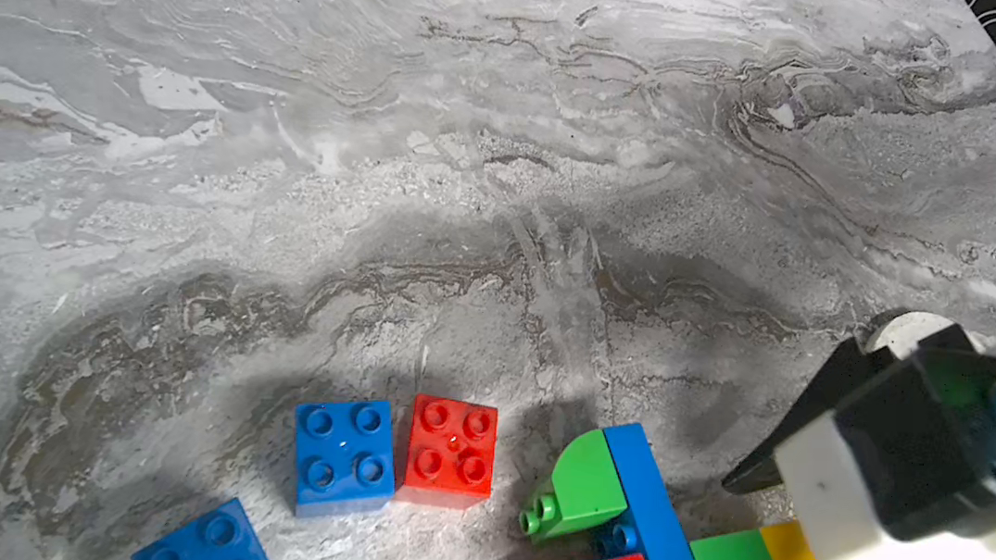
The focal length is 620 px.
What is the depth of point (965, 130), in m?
0.487
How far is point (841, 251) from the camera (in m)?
0.390
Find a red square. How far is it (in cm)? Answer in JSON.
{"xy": [451, 453], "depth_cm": 22.3}
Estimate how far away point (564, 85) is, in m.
0.357
